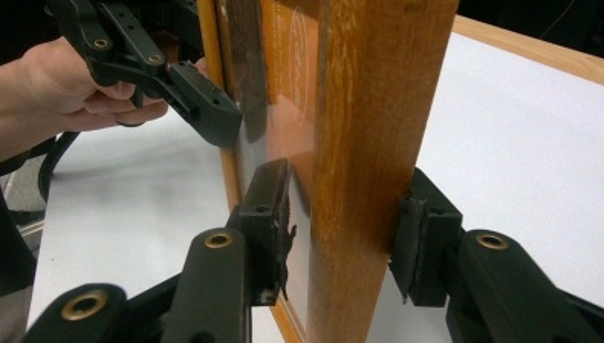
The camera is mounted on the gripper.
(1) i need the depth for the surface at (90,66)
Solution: 5.9 in
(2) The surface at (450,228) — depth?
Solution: 2.8 in
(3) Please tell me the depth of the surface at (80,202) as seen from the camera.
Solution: 11.6 in
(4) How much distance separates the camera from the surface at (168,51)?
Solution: 7.9 in
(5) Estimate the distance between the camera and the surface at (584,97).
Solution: 11.9 in
